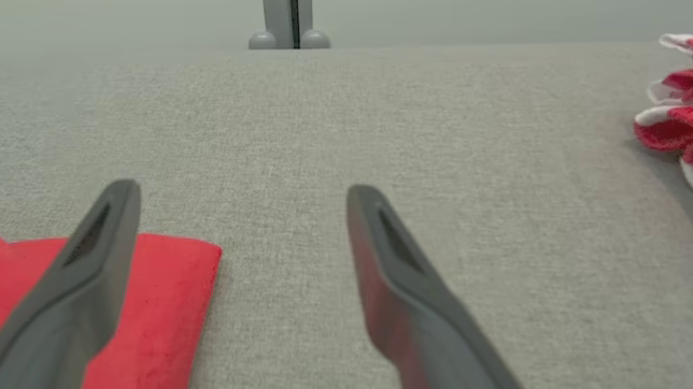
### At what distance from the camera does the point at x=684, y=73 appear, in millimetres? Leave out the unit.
275

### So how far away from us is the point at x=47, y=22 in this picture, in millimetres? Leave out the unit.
695

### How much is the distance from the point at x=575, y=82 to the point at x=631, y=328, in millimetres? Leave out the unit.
193

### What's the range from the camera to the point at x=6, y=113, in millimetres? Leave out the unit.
337

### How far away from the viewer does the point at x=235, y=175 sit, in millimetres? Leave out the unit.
280

